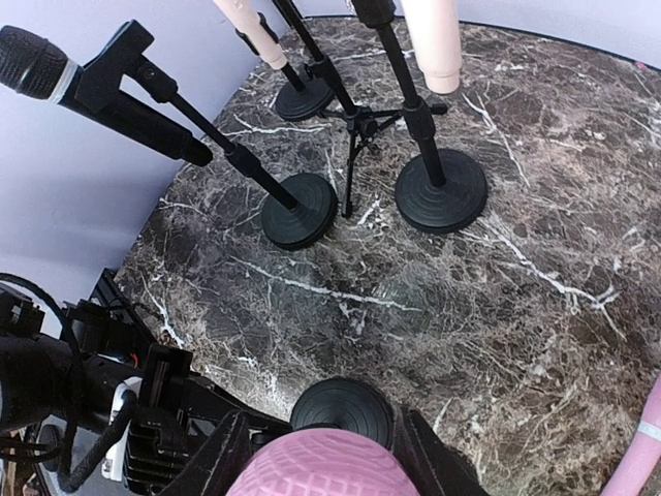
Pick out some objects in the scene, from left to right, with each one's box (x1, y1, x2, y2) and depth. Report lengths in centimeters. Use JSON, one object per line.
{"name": "black microphone", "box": [0, 26, 213, 166], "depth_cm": 17.4}
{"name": "black microphone stand", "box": [76, 21, 338, 250], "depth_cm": 45.0}
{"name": "light pink microphone", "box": [214, 0, 288, 70], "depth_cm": 35.3}
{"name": "black microphone stand", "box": [235, 12, 335, 122], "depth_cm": 54.1}
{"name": "black microphone stand", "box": [273, 0, 448, 218], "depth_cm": 40.8}
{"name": "black tripod", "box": [273, 0, 487, 234], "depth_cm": 37.0}
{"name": "black microphone stand", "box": [352, 0, 487, 234], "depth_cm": 37.0}
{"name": "light pink microphone", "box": [401, 0, 462, 94], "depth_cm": 17.0}

